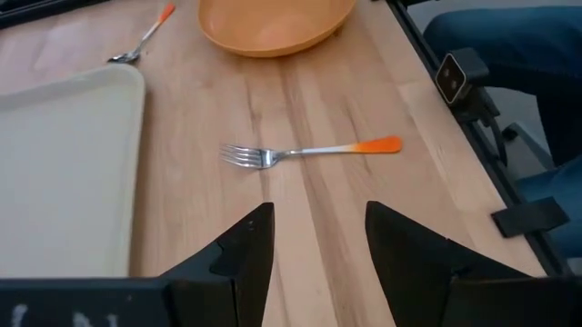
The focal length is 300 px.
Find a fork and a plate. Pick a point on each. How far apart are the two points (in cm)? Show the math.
Fork: pixel (245, 157), depth ≈ 35.3 cm
Plate: pixel (257, 27), depth ≈ 46.2 cm
Difference across the image ≈ 20.8 cm
Depth difference = 46.2 - 35.3 = 10.9 cm
Distance = √(difference across the image² + depth difference²) = √(20.8² + 10.9²) = 23.5 cm
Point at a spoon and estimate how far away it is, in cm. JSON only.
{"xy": [125, 58], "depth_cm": 47.3}
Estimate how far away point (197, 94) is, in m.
0.413
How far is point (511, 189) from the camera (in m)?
0.285
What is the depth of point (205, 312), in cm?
4.5
